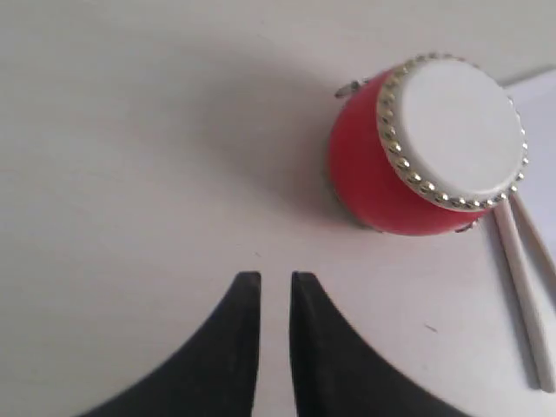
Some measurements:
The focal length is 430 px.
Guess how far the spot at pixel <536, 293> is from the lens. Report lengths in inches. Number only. 15.9
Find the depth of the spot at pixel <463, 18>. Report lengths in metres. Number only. 0.486
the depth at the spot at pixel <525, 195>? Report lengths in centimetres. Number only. 43.1
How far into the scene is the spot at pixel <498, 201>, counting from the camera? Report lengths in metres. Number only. 0.289
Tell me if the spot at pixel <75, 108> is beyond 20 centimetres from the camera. Yes.
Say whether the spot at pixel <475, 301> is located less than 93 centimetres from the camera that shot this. Yes.
